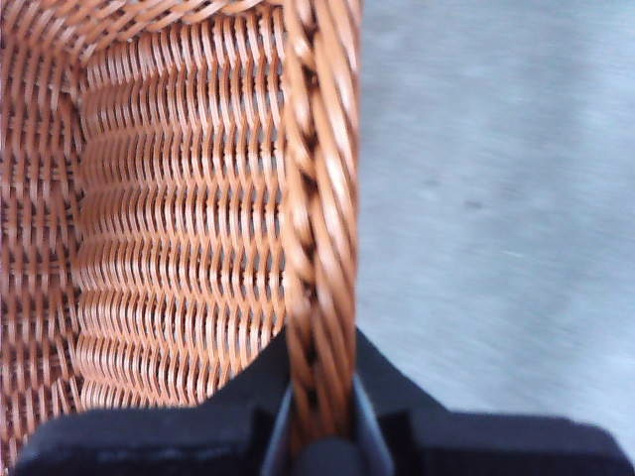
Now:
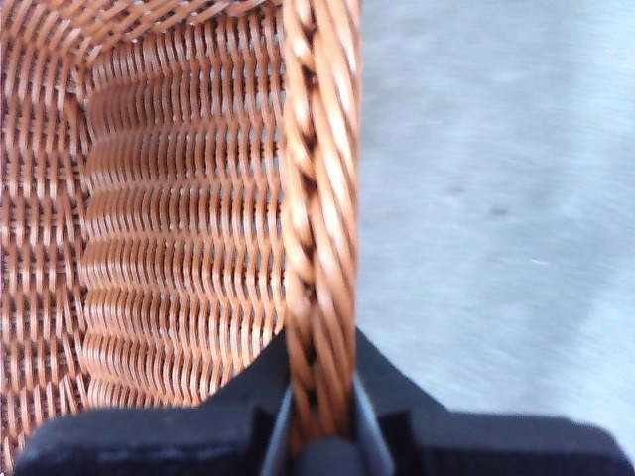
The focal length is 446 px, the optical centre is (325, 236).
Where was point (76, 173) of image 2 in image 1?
[70, 173]
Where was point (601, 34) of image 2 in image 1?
[573, 26]
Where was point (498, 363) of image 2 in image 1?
[476, 354]
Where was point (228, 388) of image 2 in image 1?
on the gripper
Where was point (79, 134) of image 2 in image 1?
[73, 134]
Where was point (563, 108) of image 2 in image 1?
[536, 101]
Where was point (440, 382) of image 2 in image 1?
[419, 373]
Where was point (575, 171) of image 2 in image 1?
[549, 163]
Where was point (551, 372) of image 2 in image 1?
[527, 363]
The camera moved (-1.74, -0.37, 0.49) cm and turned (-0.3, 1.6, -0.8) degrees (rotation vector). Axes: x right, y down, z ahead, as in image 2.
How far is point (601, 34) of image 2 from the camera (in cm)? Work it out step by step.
In image 1: (573, 26)
Lens distortion: small
Without the rotation = (573, 26) rotated by (0.3, -1.6, 0.8) degrees = (560, 30)
Shift in x = 560 - 601 = -41 px
Pixels from centre = 560 - 325 = 235 px
Depth = (focal length · move right - pixels from centre · move ahead) / shift = (446 · (-1.74) - 235 · 0.49) / (-41) = (-776.04 - 115.15) / (-41) = -891.19 / (-41) = 21.7 cm
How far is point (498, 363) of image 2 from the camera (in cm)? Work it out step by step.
In image 1: (476, 354)
Lens distortion: small
Without the rotation = (476, 354) rotated by (0.3, -1.6, 0.8) degrees = (460, 352)
Shift in x = 460 - 498 = -38 px
Pixels from centre = 460 - 325 = 135 px
Depth = (focal length · move right - pixels from centre · move ahead) / shift = (446 · (-1.74) - 135 · 0.49) / (-38) = (-776.04 - 66.15) / (-38) = -842.19 / (-38) = 22.2 cm
